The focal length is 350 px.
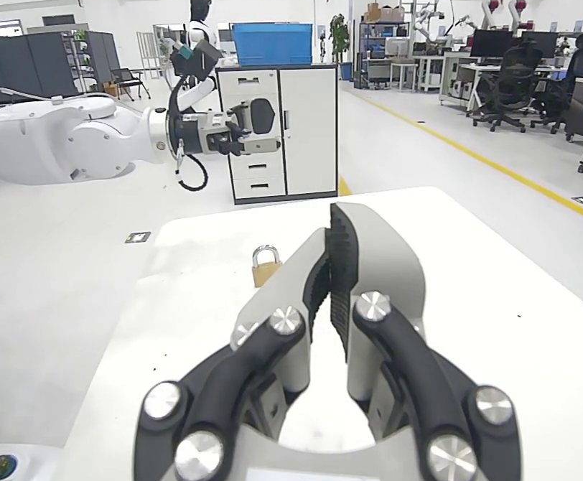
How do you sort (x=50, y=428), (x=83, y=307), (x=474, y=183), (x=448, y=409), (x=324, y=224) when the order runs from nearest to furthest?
(x=448, y=409) → (x=324, y=224) → (x=50, y=428) → (x=83, y=307) → (x=474, y=183)

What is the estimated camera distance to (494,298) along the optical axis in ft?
1.390

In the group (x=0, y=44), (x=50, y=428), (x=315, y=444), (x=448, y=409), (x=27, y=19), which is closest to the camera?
(x=448, y=409)

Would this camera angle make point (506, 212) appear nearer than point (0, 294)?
No

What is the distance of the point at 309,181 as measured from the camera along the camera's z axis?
2471 mm

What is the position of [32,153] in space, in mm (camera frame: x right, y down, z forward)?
(-331, -112, 443)

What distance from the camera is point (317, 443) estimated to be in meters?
0.294

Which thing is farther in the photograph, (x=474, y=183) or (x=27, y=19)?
(x=27, y=19)

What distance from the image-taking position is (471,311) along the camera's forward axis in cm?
40.9

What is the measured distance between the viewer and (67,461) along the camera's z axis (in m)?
0.310

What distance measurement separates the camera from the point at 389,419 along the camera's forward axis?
7.8 cm

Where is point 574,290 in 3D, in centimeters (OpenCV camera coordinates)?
(130.2, 23.3, 147.6)

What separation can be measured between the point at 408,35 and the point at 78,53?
5153 mm

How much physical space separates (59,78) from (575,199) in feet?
18.111

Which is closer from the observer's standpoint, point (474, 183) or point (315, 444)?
point (315, 444)

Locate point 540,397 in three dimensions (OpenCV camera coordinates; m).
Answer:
(0.232, 0.147, 0.302)

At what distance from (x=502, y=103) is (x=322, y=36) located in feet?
11.557

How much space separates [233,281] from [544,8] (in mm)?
7770

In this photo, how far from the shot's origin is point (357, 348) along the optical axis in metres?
0.091

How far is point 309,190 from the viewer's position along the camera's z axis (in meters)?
2.509

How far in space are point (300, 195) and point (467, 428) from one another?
2.505 metres

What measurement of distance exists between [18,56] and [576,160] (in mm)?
6148

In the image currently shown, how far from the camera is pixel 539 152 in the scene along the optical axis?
3218 millimetres
